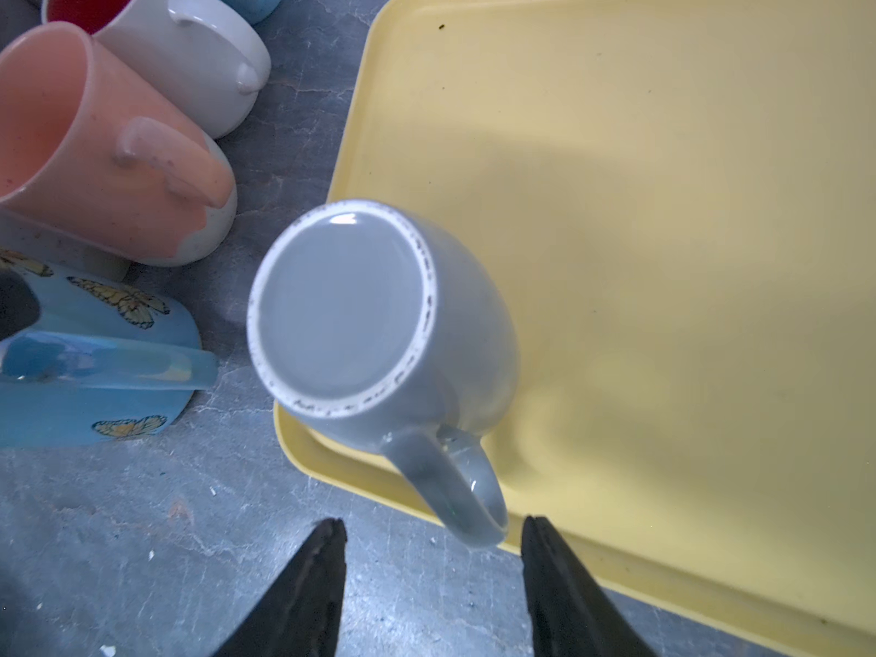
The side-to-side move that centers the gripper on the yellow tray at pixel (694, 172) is 12.2 centimeters right.
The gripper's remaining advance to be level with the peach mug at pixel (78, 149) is 11.2 centimeters.
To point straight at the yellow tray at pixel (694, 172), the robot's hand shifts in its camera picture up.
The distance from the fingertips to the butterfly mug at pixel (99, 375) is 13.9 centimeters.
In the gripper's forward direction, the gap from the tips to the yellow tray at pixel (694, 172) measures 11.7 centimeters.
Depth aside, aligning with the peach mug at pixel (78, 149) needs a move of 15.0 centimeters left and 8.1 centimeters up.
